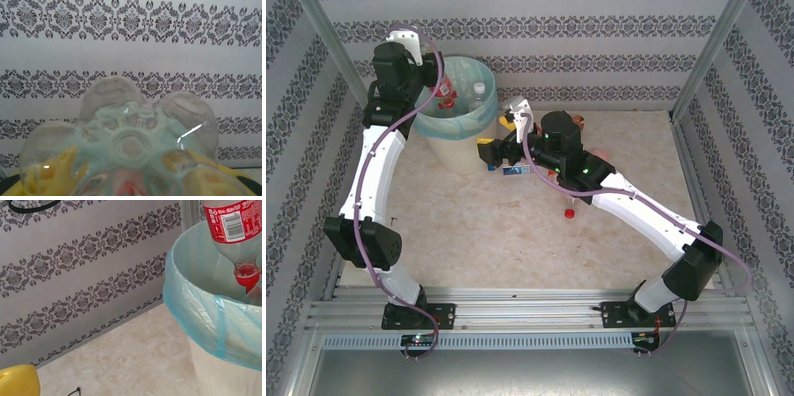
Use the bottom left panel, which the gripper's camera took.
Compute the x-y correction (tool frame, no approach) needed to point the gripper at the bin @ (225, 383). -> right 92mm / down 212mm
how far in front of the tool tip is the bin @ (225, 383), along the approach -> approx. 191mm
